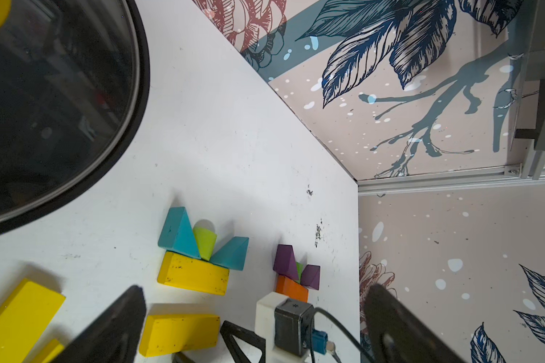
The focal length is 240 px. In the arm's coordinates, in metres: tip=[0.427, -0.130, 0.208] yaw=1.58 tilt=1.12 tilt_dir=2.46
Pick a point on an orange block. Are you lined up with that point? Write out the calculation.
Orange block: pixel (288, 287)
Where the gripper would land if lowered vertically: (74, 263)
Offset right in the image: about 0.317 m
Offset up in the image: about -0.058 m
Image right, in the arm's axes = (cos(yaw), sin(yaw)) = (cos(1.58), sin(1.58)) = (-0.009, 1.000)
Image up, in the arm's axes = (-sin(yaw), cos(yaw)) = (-1.000, -0.009)
Move = offset right * image right + offset up * image up = 0.317 * (-0.009, 1.000) + (-0.058) * (-1.000, -0.009) = (0.055, 0.318) m
Target = tip + move = (0.427, -0.130) + (0.055, 0.318) = (0.482, 0.188) m
Length of the move = sqrt(0.055^2 + 0.318^2) = 0.323 m
Lined up (within 0.02 m)? 0.323 >= 0.02, so no
